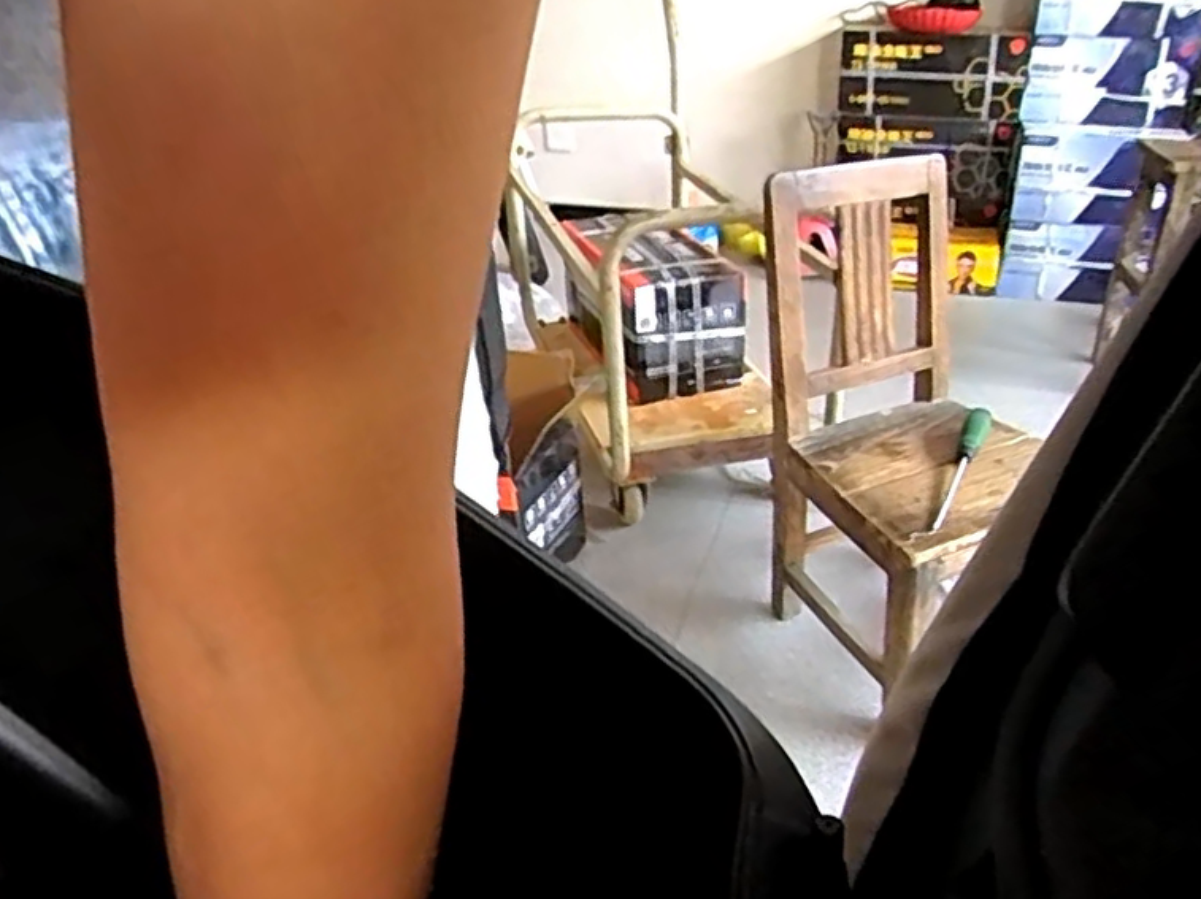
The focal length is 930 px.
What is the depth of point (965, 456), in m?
1.010
